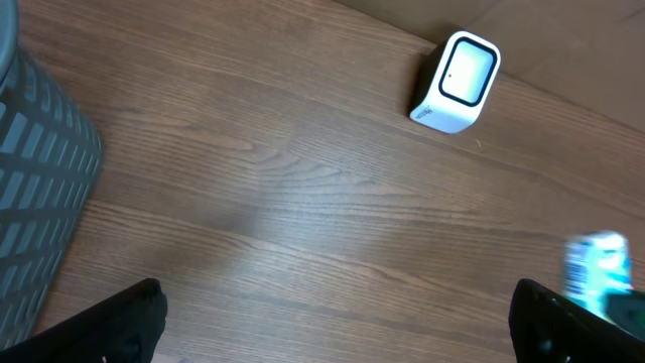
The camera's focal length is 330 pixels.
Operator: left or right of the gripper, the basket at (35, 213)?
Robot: left
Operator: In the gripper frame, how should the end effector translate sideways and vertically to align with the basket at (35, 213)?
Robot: left 23.0 cm, then down 6.3 cm
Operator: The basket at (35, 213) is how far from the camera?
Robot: 25.8 cm
